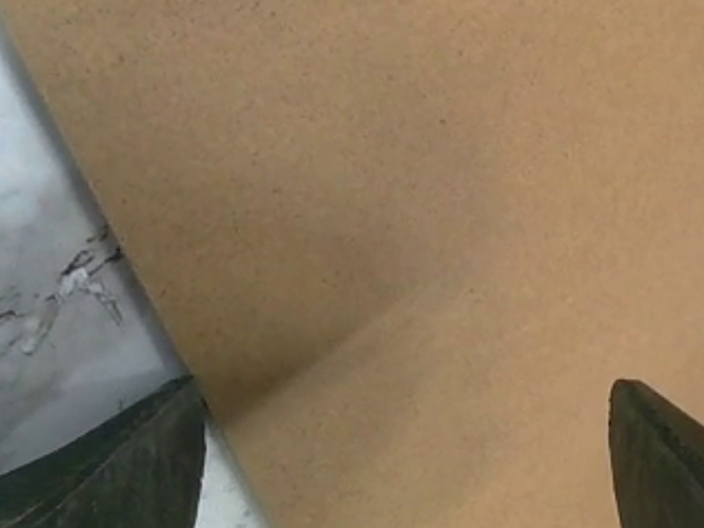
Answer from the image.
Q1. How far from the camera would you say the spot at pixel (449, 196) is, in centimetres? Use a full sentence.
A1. The spot at pixel (449, 196) has a depth from the camera of 17.7 cm.

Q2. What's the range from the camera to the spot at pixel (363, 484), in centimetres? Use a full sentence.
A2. Measured from the camera, the spot at pixel (363, 484) is 18.3 cm away.

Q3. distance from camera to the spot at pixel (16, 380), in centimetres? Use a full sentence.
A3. From the lens, the spot at pixel (16, 380) is about 13.9 cm away.

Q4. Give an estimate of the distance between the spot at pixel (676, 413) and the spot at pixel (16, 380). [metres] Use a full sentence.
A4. The distance of the spot at pixel (676, 413) from the spot at pixel (16, 380) is about 0.099 m.

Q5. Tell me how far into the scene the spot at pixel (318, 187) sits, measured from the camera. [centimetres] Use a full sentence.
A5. The distance from the camera to the spot at pixel (318, 187) is 16.0 cm.

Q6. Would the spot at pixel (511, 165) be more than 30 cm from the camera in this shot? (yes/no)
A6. No.

